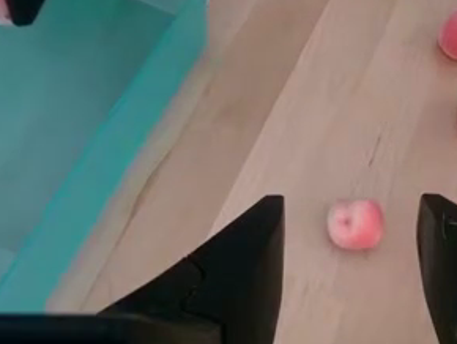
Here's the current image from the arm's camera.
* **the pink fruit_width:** 0.033 metres
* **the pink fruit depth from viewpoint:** 0.294 metres
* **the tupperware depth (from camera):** 0.331 metres
